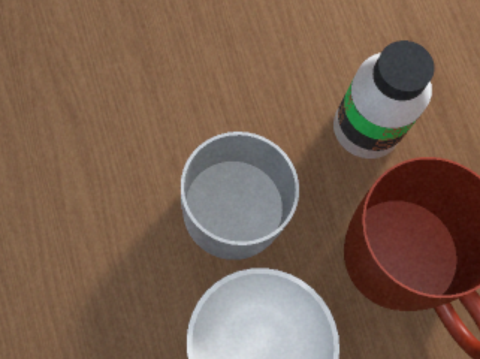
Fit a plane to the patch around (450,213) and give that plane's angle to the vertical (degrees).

6°

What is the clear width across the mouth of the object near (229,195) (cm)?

6.2 cm

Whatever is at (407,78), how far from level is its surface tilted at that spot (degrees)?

0°

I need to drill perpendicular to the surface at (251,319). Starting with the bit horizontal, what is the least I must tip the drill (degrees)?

90°

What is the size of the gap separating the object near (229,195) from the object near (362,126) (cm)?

4.9 cm

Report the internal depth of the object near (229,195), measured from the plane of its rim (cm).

4.1 cm

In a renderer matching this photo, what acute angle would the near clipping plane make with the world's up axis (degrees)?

72°

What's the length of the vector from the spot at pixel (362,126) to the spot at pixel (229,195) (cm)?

8.9 cm

